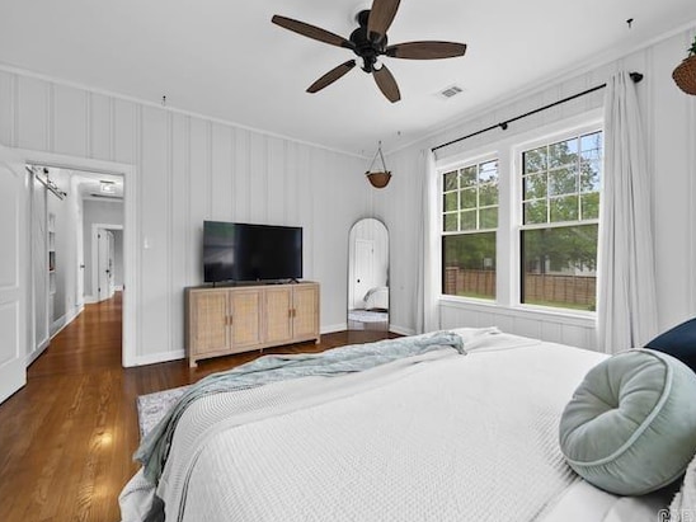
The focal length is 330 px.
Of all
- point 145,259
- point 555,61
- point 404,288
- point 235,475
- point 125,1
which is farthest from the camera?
point 404,288

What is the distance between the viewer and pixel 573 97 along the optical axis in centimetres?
291

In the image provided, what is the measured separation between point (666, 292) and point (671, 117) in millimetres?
1315

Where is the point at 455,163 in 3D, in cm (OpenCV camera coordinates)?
(136, -123, 413)

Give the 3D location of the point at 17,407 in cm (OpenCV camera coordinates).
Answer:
(-256, 114, 274)

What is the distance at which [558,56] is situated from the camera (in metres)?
2.72

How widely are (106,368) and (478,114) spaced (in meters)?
4.90

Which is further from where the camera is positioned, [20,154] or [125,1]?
[20,154]

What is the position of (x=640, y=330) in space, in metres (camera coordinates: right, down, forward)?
(2.25, 0.54, 2.45)

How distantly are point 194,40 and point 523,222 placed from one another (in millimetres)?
3436

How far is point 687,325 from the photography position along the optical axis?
1.12 m

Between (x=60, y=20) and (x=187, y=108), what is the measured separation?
1382 millimetres

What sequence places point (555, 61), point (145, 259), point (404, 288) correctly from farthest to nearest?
point (404, 288)
point (145, 259)
point (555, 61)

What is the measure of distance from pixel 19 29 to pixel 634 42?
15.4 ft

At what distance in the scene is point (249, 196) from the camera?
442 centimetres

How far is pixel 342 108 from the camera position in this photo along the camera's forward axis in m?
3.76

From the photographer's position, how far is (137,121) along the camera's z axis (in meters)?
3.71

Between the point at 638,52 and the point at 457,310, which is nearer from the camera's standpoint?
the point at 638,52

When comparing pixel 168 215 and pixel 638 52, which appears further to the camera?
pixel 168 215

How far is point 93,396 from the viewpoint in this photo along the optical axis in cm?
290

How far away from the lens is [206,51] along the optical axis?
2801 mm

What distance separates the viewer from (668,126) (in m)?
2.38

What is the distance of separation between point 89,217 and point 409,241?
27.5 feet
